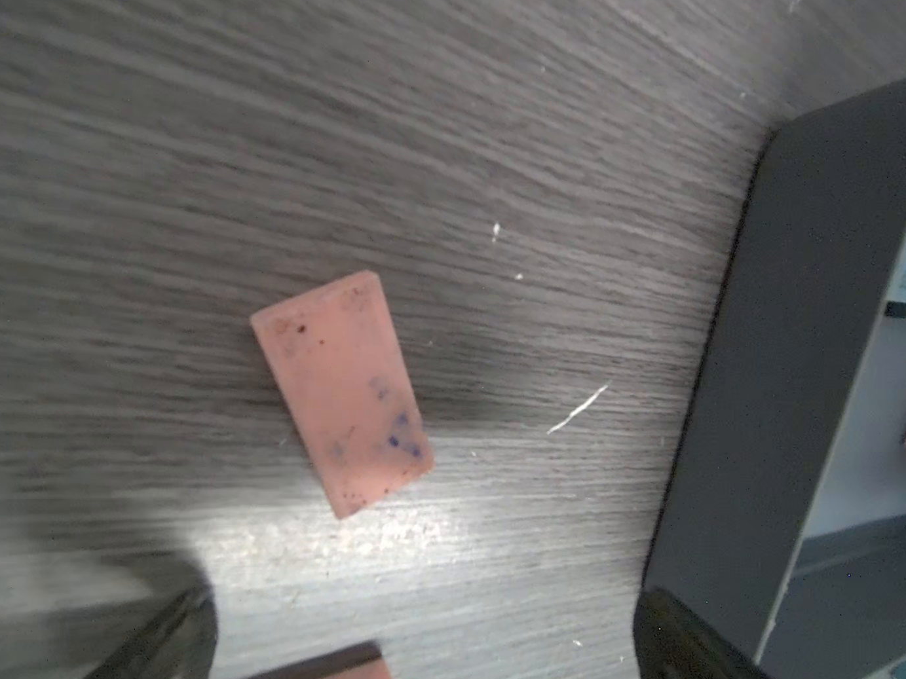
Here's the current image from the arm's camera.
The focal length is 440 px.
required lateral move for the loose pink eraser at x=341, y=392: Left
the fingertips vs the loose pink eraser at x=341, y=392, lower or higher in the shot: Lower
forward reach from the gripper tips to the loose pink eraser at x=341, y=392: 1.4 centimetres
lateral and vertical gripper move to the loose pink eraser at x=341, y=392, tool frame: Left by 1.5 centimetres, up by 4.5 centimetres
